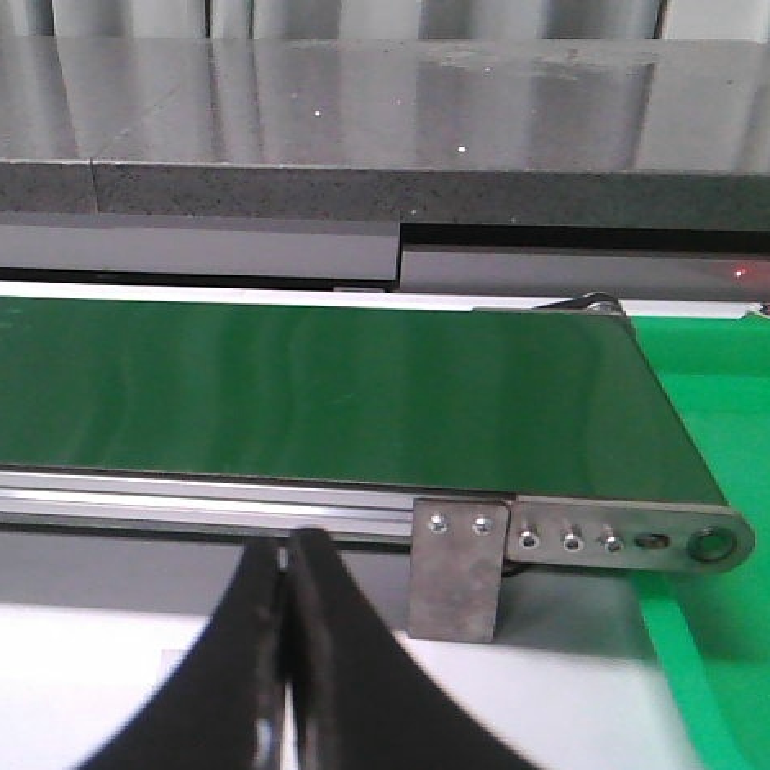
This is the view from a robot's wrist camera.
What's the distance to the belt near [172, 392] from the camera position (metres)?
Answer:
0.352 metres.
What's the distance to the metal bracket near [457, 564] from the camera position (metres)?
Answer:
0.297 metres.
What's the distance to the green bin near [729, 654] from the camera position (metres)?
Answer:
0.304 metres.
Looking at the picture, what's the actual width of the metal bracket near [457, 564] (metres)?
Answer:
0.033 metres.
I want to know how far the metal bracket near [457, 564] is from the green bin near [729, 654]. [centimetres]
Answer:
10.9 centimetres.
